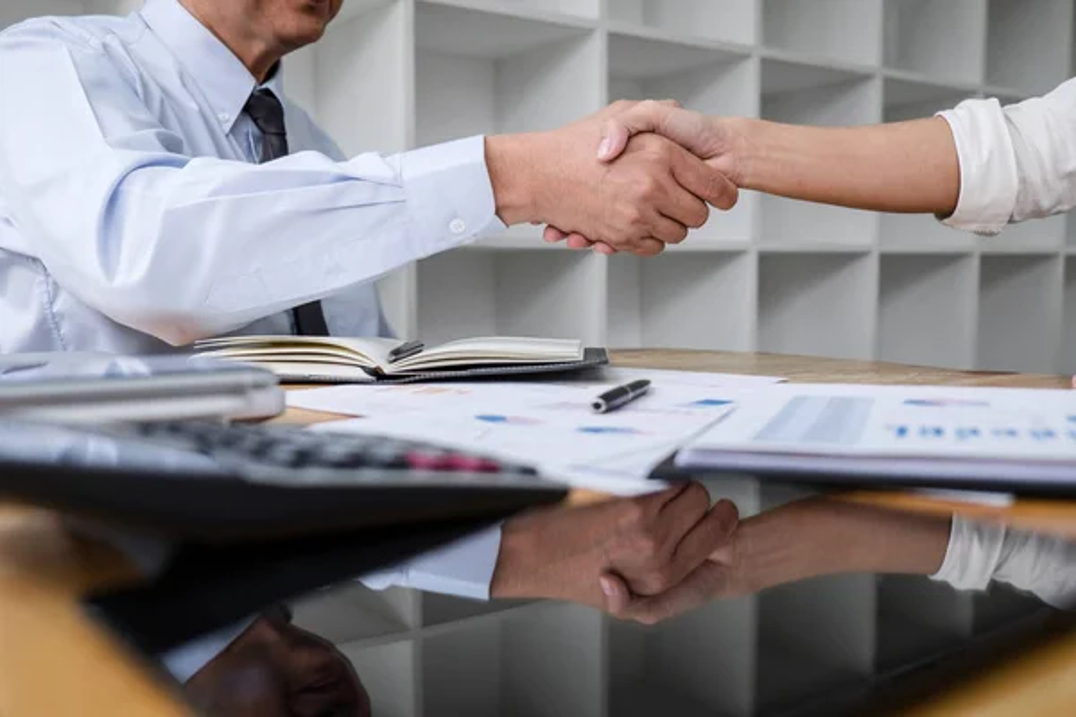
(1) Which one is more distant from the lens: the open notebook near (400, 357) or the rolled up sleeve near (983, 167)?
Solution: rolled up sleeve
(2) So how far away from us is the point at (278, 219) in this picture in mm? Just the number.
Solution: 1086
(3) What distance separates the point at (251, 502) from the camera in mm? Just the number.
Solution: 480
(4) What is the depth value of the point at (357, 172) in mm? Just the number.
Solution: 1107
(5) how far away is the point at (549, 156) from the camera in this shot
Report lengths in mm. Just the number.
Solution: 1178
